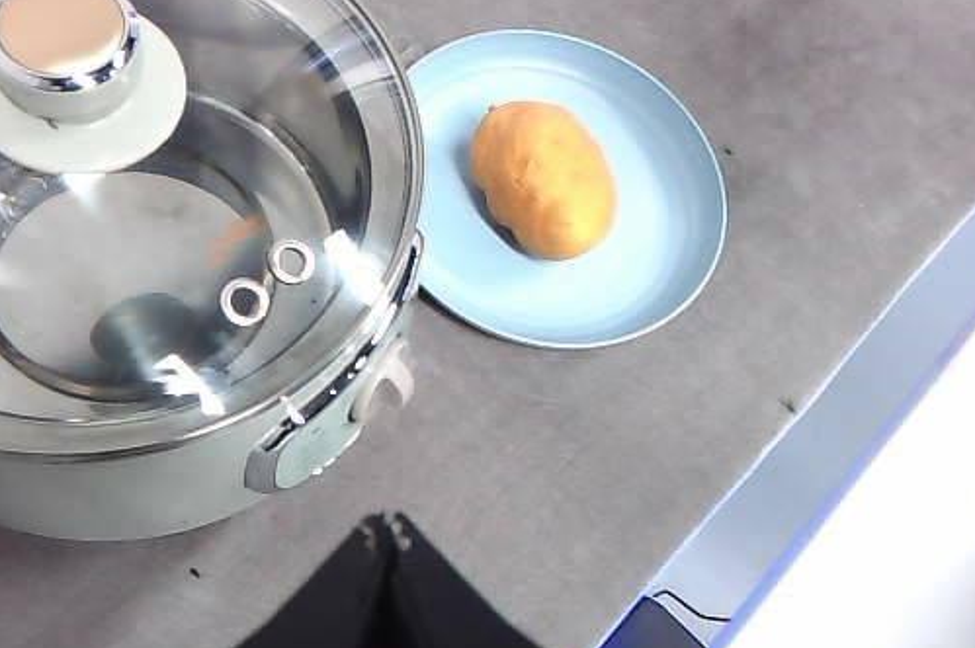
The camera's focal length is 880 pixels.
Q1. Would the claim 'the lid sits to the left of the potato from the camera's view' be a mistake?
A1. no

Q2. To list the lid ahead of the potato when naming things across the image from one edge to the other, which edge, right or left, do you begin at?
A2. left

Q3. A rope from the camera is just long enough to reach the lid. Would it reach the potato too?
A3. no

